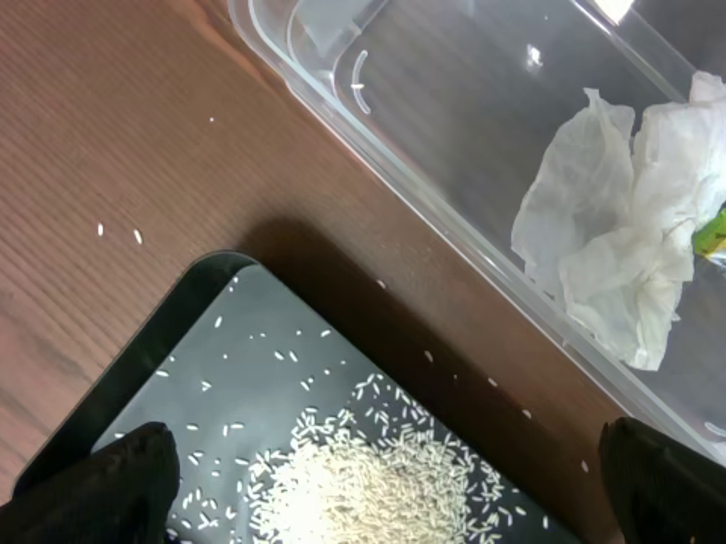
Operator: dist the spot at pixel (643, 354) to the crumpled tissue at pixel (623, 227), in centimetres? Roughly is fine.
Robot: 6 cm
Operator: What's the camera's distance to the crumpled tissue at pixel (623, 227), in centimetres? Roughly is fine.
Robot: 22 cm
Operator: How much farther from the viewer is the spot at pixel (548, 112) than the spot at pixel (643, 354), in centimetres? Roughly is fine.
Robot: 3 cm
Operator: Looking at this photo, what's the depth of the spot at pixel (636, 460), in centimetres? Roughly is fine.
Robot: 8 cm
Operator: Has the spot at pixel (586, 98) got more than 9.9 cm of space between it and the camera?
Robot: yes
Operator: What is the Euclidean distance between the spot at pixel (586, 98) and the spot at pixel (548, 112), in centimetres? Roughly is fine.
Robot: 2 cm
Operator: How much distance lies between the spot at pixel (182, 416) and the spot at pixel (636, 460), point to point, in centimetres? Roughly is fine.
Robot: 26 cm
